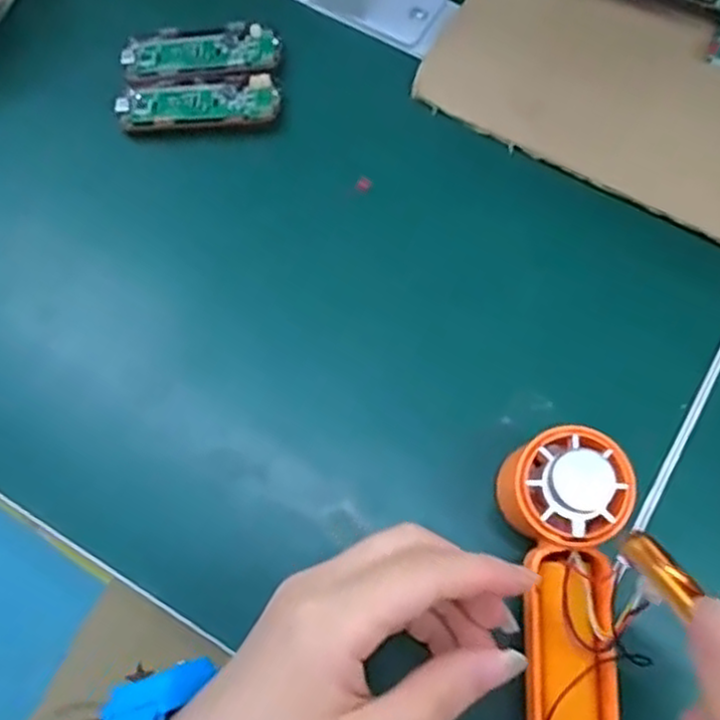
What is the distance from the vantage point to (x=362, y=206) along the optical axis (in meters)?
0.353

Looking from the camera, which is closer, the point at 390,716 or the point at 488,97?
the point at 390,716

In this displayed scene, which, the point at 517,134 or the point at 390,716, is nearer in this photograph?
the point at 390,716

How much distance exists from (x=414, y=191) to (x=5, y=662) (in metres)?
0.388

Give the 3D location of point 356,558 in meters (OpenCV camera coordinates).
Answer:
(-0.001, 0.066, 0.235)

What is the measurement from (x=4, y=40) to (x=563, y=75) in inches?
11.72

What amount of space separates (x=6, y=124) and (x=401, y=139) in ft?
0.722

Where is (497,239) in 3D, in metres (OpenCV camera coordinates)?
(0.067, -0.059, 0.348)

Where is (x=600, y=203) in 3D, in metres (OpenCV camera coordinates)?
(0.118, -0.077, 0.351)

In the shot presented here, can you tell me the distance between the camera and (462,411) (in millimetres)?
325

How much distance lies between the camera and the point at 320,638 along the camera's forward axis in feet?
0.689

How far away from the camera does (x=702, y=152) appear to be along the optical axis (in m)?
0.353

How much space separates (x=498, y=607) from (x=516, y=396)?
0.104m

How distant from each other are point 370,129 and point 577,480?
0.668 ft

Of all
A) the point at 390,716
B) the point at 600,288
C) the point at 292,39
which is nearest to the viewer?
the point at 390,716

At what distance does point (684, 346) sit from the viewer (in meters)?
0.329

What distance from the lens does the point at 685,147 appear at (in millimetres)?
355

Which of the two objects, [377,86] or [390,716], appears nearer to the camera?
[390,716]

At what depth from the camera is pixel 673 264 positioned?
341 millimetres

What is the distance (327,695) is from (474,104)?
0.287 metres

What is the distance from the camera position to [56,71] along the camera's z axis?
39.0cm

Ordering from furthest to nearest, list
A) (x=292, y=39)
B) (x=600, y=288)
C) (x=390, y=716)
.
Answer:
1. (x=292, y=39)
2. (x=600, y=288)
3. (x=390, y=716)

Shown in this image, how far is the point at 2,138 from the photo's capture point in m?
0.395
